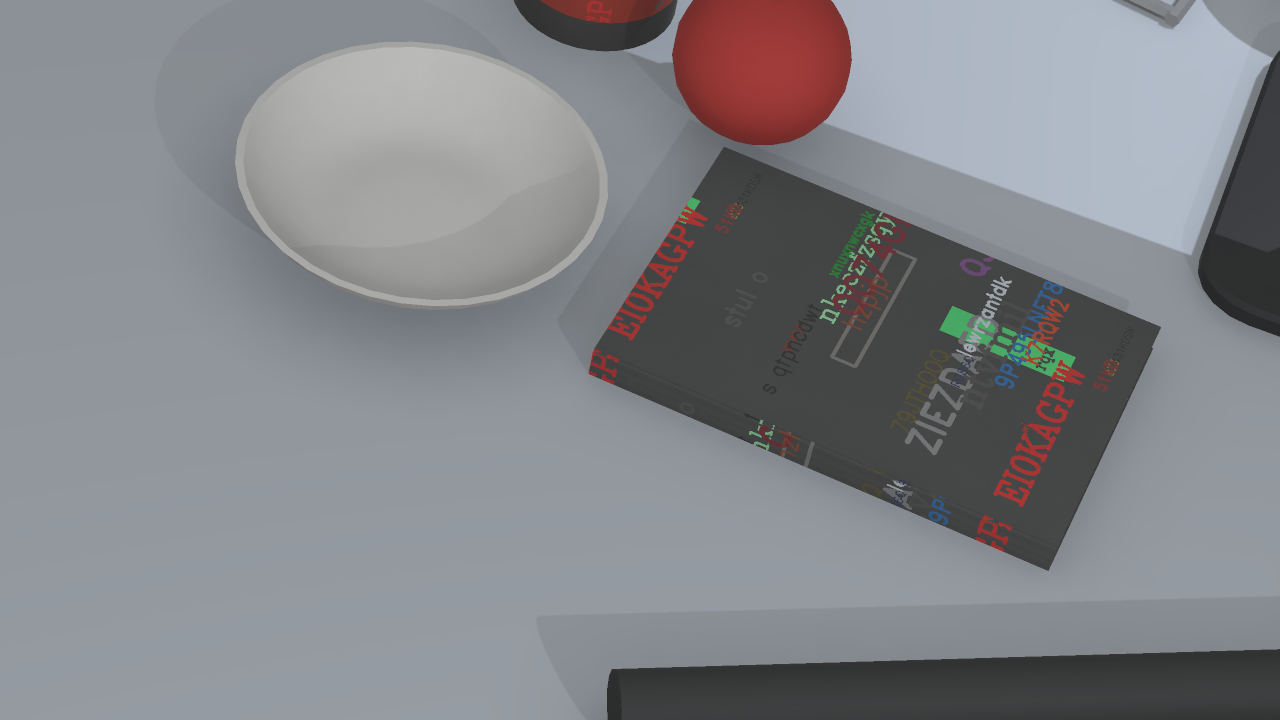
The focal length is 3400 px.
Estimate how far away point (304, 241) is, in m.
1.23
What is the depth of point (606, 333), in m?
1.22
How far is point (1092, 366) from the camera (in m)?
1.24
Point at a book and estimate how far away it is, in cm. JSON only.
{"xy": [879, 355], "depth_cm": 123.1}
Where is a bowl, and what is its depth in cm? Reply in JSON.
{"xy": [421, 175], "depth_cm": 127.1}
